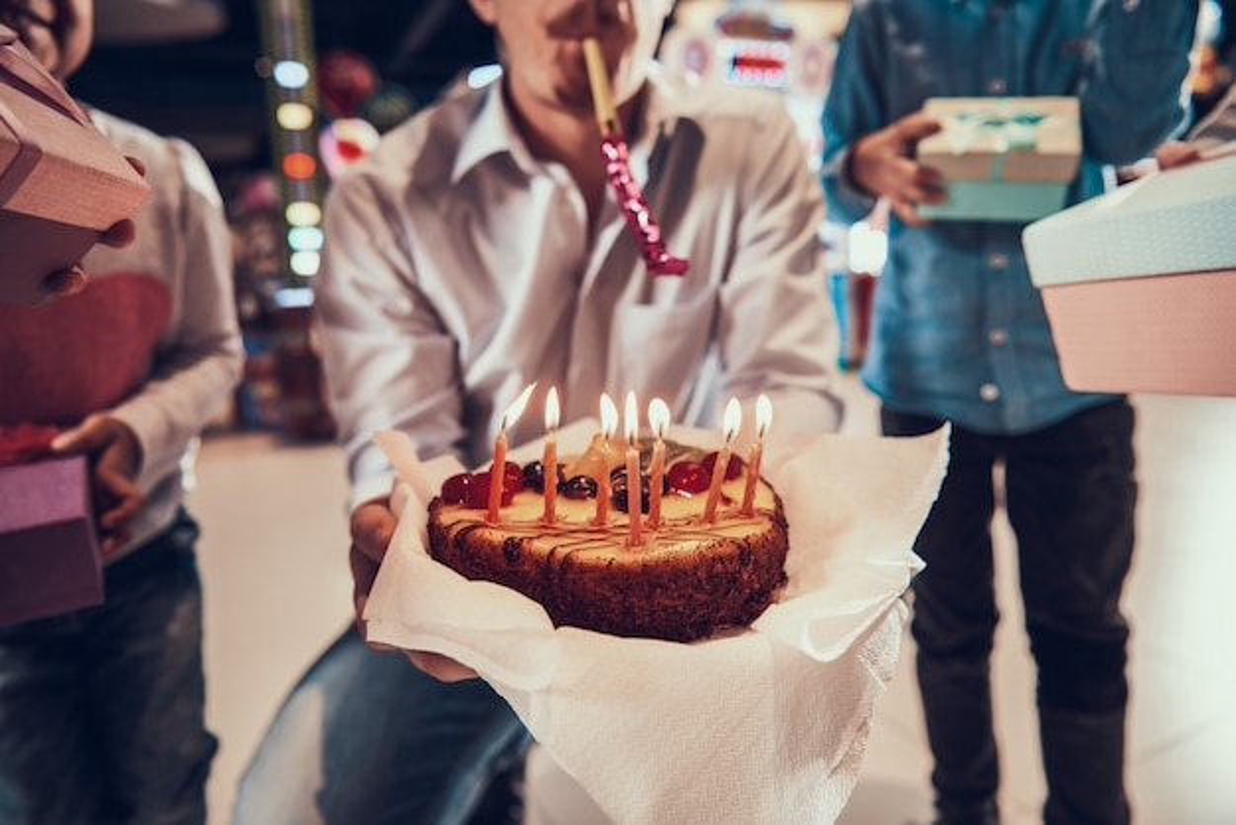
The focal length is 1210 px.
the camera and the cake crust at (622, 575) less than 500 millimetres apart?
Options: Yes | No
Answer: No
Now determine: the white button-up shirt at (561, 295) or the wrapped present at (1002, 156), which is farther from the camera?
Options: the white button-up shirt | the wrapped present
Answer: the white button-up shirt
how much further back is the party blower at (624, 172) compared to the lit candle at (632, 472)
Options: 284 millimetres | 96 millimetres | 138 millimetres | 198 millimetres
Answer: 198 millimetres
